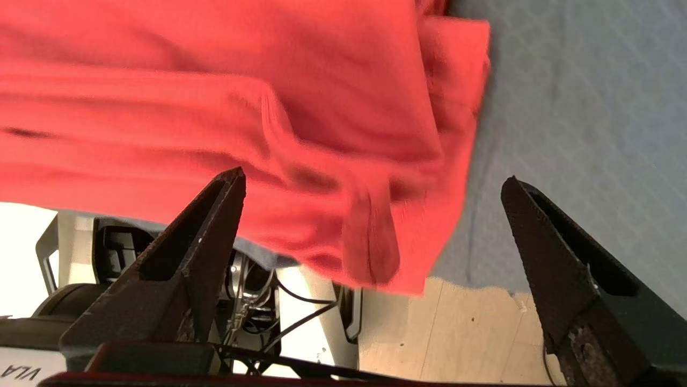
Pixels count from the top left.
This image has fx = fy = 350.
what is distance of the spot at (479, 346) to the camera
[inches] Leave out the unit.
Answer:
36.5
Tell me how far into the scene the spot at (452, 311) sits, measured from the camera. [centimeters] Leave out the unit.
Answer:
90.1
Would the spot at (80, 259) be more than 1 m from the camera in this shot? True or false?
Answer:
False
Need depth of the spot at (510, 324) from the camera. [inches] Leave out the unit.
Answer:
35.2
